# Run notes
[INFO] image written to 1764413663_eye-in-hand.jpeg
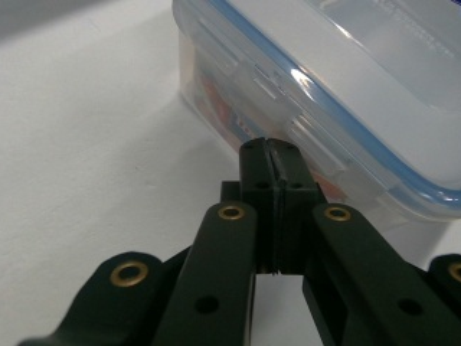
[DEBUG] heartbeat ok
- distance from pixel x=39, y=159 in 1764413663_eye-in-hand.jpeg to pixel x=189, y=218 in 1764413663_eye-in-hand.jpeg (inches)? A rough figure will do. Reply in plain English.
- I get 3in.
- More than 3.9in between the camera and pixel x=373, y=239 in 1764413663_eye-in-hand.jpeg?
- no
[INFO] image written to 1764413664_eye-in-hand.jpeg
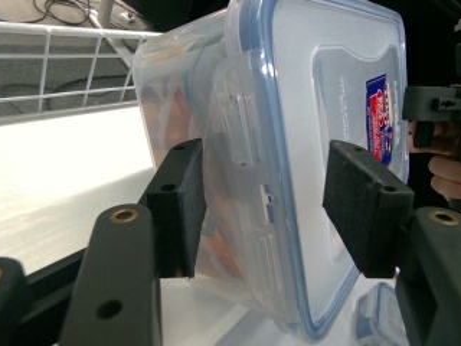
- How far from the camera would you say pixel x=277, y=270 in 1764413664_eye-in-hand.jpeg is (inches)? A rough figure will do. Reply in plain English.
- Maybe 5in.
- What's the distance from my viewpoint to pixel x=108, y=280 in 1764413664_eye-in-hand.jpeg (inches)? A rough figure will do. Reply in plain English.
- Maybe 2in.
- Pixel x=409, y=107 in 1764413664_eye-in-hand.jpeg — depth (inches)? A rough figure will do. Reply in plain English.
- That's 8in.
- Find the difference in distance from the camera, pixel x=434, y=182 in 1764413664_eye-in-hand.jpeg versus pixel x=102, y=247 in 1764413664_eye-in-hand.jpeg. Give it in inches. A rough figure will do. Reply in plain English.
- 8in farther.
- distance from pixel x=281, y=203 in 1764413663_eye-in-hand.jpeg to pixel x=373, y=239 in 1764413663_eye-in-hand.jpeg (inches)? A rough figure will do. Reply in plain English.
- Around 1in, point to point.
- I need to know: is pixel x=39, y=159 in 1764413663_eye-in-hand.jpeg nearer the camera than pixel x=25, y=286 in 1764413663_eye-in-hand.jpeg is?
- no
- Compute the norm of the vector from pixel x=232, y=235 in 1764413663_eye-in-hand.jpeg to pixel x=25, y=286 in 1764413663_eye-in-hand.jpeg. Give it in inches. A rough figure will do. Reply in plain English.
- I'd say 4in.
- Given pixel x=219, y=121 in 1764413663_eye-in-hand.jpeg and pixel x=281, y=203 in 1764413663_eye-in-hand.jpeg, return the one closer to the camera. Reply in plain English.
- Pixel x=281, y=203 in 1764413663_eye-in-hand.jpeg is nearer.
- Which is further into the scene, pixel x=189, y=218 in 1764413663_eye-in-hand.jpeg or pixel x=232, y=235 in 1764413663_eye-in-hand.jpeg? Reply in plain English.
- It's pixel x=189, y=218 in 1764413663_eye-in-hand.jpeg.
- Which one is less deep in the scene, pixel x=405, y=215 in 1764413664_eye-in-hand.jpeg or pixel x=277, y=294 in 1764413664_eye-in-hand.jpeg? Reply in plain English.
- Pixel x=405, y=215 in 1764413664_eye-in-hand.jpeg is in front.
